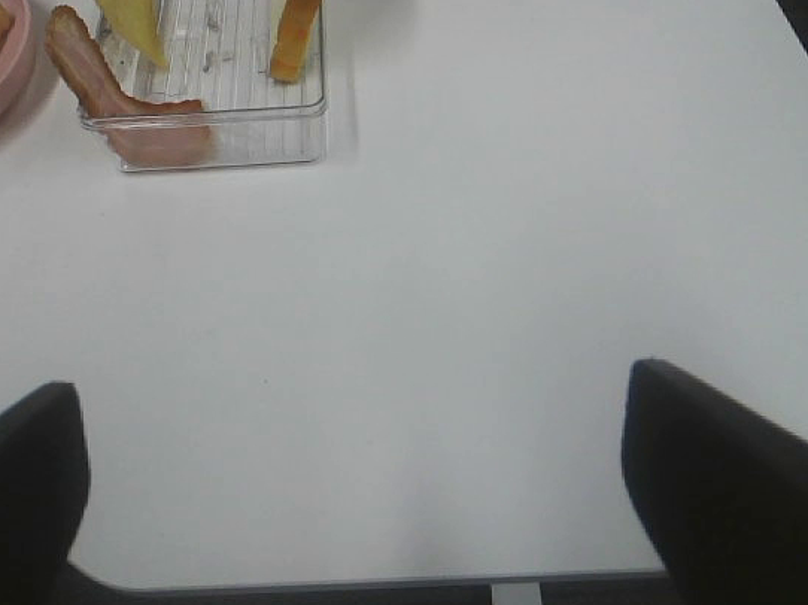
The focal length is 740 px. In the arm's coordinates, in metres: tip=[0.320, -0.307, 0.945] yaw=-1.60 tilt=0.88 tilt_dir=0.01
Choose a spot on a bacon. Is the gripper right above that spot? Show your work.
Bacon: at (72, 51)
Spot straight below the gripper: (353, 563)
Gap right in the image ~ -0.142 m
Gap up in the image ~ 0.239 m
Image right, in the arm's axes = (cos(yaw), sin(yaw)) = (cos(-1.60), sin(-1.60)) = (-0.029, -1.000)
Image up, in the arm's axes = (-sin(yaw), cos(yaw)) = (1.000, -0.029)
Move = gap right * image right + gap up * image up = -0.142 * (-0.029, -1.000) + 0.239 * (1.000, -0.029) = (0.243, 0.135) m
Target = tip + move = (0.320, -0.307) + (0.243, 0.135) = (0.563, -0.172) m
Distance to move = sqrt(0.243**2 + 0.135**2) = 0.278 m
Lined up (within 0.02 m)? 0.278 >= 0.02, so no
